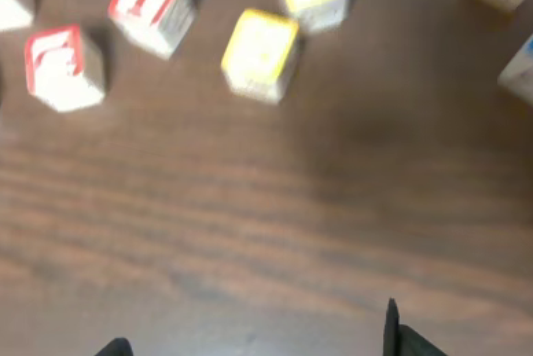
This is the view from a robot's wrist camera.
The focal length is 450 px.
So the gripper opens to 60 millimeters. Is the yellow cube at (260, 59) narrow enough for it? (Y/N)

Y.

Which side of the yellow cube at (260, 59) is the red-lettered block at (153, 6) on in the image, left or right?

Left.

